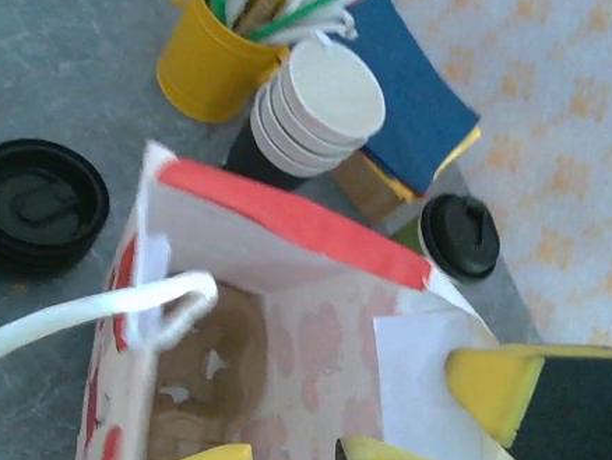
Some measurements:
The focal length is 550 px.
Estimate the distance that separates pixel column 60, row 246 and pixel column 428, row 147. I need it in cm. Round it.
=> 40
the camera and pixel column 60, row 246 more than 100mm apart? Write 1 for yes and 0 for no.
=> 1
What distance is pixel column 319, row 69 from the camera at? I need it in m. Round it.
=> 0.42
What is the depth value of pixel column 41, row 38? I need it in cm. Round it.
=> 49
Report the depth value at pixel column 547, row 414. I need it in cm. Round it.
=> 18
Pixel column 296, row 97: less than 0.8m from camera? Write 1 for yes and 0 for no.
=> 1
